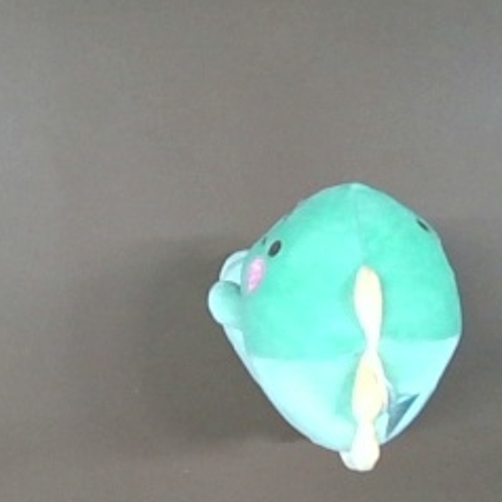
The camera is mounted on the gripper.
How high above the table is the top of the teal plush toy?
It reaches 0.183 metres.

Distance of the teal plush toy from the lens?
It's roughly 0.357 metres from the lens.

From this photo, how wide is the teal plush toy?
Looks like 0.105 metres.

